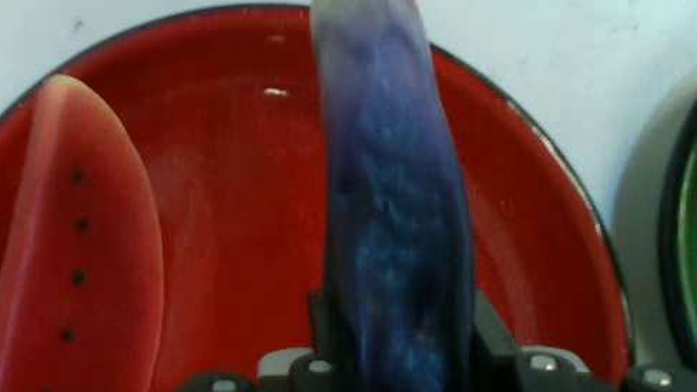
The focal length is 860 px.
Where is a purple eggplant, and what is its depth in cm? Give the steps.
Position in the image: (392, 218)
Opposite edges: (330, 187), (462, 178)
Span in the image = √((462 - 330)² + (187 - 178)²) = 132 px
True span ≈ 2.4 cm
Depth = focal length · true span / span in the image = 860 · 2.4 / 132 = 15.6 cm
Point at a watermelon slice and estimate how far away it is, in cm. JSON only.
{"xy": [57, 317], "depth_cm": 26.0}
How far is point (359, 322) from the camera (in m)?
0.151
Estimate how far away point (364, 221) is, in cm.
15.3
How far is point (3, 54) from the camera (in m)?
0.356
